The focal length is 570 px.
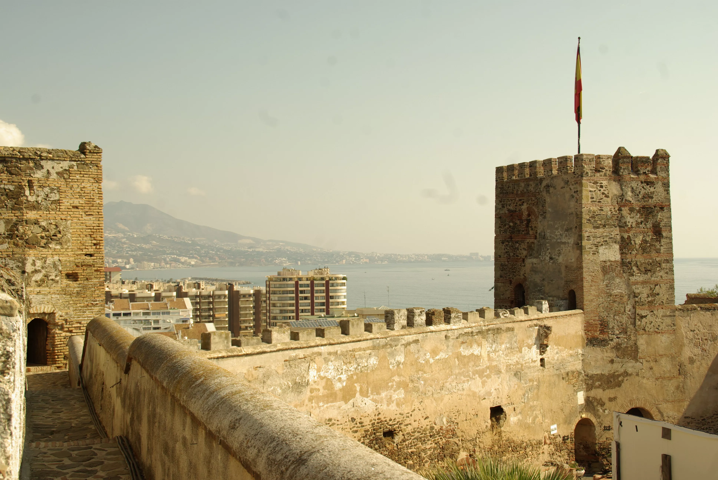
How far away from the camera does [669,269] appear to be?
47.9ft

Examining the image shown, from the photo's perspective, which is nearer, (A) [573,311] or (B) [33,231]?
(B) [33,231]

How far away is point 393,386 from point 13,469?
8535mm

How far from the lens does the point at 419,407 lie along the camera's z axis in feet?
36.7

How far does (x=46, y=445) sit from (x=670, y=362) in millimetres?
14228

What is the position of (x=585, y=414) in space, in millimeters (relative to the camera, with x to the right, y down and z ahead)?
(5570, 4295, 14125)

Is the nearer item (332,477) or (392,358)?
(332,477)

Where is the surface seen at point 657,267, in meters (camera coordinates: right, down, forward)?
(7.46, 0.68, 14.39)

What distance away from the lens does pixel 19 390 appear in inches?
125

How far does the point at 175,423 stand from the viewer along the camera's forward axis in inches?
154

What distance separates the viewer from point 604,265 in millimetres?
14031

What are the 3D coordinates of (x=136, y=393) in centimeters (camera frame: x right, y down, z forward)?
(-195, 134, 503)

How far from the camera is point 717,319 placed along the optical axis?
15023 mm

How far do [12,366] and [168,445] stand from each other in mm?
1767

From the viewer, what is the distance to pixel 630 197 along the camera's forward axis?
14359mm

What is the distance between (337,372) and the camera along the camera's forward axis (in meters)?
9.84

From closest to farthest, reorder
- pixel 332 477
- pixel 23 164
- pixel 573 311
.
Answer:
pixel 332 477, pixel 23 164, pixel 573 311

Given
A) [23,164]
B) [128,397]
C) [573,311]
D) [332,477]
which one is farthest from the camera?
[573,311]

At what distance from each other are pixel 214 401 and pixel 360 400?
722 cm

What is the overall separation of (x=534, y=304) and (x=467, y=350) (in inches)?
144

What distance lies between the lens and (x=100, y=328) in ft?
25.2

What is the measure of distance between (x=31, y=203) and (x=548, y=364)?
11543 mm
